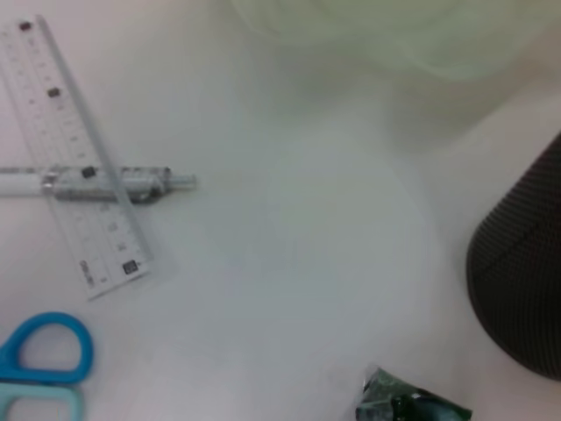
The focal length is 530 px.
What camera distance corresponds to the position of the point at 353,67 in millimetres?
264

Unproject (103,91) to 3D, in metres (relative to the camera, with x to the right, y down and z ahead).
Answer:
(-0.089, -0.058, 0.260)

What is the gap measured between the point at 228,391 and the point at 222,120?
0.403ft

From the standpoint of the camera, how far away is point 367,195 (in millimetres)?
238

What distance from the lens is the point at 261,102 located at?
0.843 feet

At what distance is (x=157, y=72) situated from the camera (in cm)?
26.4

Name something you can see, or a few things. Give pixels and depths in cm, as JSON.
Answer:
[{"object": "pen", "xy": [96, 181], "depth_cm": 23.4}]

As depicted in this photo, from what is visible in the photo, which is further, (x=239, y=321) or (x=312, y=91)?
(x=312, y=91)

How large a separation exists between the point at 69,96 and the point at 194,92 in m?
0.059

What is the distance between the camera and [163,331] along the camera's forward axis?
0.216 m

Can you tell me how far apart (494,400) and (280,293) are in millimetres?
92

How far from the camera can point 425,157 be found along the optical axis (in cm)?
24.4

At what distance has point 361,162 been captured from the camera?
24.4 cm

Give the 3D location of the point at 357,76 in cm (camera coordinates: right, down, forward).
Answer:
(3.5, -6.7, 26.2)

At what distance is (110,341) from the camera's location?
0.215 metres

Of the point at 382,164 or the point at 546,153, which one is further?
the point at 382,164

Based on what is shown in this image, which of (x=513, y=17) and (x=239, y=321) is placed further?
(x=513, y=17)

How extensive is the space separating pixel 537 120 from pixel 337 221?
0.353ft
